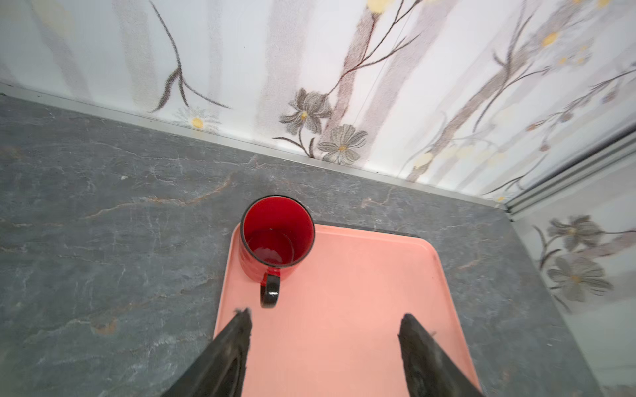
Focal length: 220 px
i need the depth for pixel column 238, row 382 8.2cm.
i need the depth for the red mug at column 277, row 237 33.9cm.
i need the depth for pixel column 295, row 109 41.3cm.
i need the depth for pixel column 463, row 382 6.1cm.
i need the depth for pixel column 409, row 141 49.2cm.
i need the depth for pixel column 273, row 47 33.2cm.
